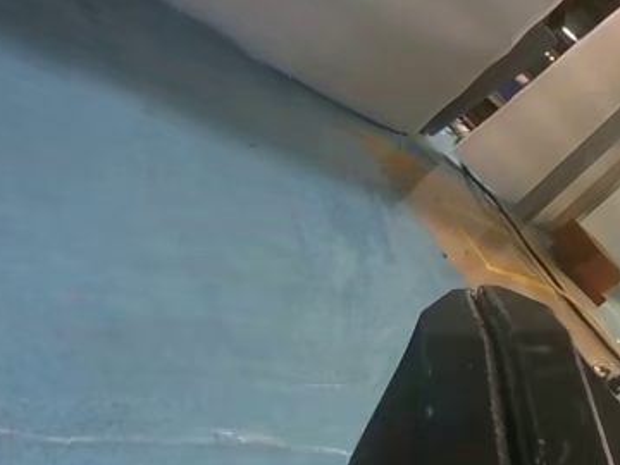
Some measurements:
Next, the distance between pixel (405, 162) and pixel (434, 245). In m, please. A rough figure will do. The real-world distance between pixel (405, 162) and pixel (434, 245) is approximately 0.20 meters.
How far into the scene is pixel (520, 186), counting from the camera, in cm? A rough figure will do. The camera is separated from pixel (520, 186) by 114 centimeters.
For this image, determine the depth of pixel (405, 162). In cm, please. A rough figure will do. The camera is separated from pixel (405, 162) by 84 centimeters.
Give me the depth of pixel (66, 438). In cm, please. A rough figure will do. Pixel (66, 438) is at a depth of 23 centimeters.
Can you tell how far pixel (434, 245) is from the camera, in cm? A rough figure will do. The estimated depth of pixel (434, 245) from the camera is 67 centimeters.
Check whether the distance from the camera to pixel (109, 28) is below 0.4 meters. Nope.
